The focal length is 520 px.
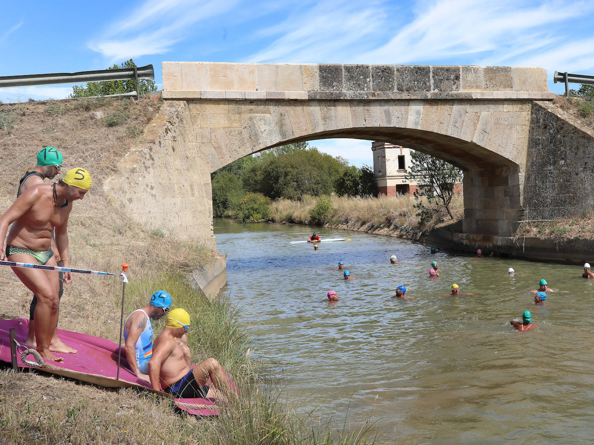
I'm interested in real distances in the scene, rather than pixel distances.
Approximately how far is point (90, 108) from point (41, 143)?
6.52 ft

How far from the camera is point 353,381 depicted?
565cm

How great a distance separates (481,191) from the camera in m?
16.3

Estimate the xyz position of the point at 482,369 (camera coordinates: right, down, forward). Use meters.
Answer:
(2.09, 1.66, 5.91)

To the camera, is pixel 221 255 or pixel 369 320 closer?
pixel 369 320

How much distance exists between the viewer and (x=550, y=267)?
12740 mm

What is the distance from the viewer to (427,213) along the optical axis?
860 inches

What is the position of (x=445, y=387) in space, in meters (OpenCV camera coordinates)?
(1.53, 1.70, 5.40)

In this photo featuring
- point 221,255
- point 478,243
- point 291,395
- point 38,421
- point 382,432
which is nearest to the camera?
point 38,421

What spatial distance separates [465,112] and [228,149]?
619 cm

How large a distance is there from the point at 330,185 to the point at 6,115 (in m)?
35.8

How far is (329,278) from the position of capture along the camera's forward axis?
43.5 feet

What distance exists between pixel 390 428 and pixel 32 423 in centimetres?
278

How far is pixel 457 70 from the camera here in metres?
13.4

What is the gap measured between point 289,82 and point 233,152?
6.92ft

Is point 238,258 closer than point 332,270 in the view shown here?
No

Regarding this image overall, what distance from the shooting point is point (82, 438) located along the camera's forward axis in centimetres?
296

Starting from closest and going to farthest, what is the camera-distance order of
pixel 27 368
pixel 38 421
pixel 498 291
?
1. pixel 38 421
2. pixel 27 368
3. pixel 498 291

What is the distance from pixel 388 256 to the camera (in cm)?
1692

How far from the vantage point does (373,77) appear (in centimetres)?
1283

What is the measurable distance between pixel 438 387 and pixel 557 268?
28.0ft

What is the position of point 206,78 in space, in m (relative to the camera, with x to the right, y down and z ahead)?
(-2.07, -3.28, 11.96)
